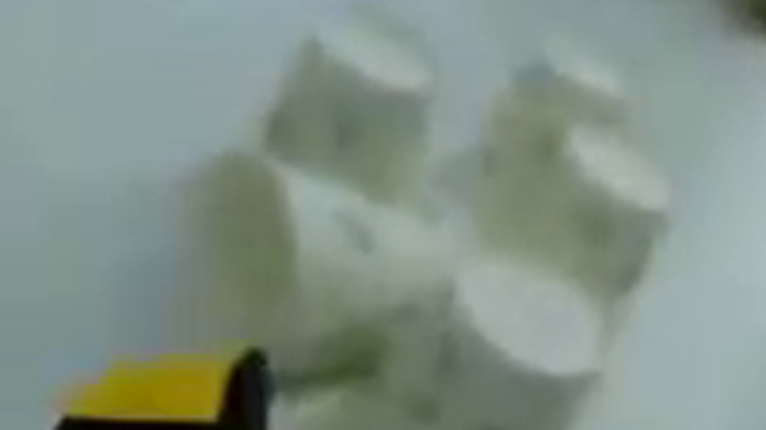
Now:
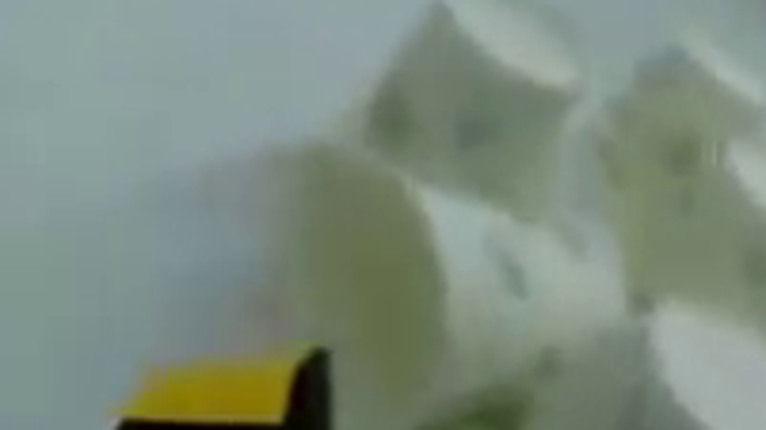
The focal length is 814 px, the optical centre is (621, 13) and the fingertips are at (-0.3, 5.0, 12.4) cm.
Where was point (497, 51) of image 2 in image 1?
[360, 64]
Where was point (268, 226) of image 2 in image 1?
[188, 228]
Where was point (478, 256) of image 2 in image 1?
[327, 224]
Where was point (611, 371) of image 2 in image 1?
[441, 310]
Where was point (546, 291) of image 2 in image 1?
[393, 249]
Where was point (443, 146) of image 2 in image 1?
[324, 146]
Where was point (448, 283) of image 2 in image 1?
[298, 245]
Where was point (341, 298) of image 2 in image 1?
[240, 280]
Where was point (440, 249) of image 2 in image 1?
[294, 220]
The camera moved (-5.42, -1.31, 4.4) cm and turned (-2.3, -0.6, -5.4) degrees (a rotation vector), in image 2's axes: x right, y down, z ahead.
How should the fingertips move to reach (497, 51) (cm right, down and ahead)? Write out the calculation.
Same point in image 1: (360, 64)
Lens distortion: too large to triangulate
Estimated depth ≈ 23.1 cm
Right of the camera = (x − centre x) × depth / focal length = (497 − 621) × 23.1 / 814 = -3.5 cm
Down from the camera = (y − centre y) × depth / focal length = (51 − 13) × 23.1 / 814 = 1.1 cm
From the fingertips = (right, down, depth) − fingertips = (-3.5, 1.1, 23.1) − (-0.3, 5.0, 12.4) = (-3.2, -3.9, 10.7) cm
Between the fingers? no
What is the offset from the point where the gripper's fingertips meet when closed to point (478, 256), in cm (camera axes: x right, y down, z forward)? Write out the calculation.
Same point in image 1: (327, 224)
Lens distortion: too large to triangulate
Estimated depth ≈ 17.6 cm
Right of the camera ≈ -3.2 cm
Down from the camera ≈ 5.5 cm
From the fingertips = (right, down, depth) − fingertips = (-3.2, 5.5, 17.6) − (-0.3, 5.0, 12.4) = (-2.9, 0.5, 5.2) cm
Between the fingers? no
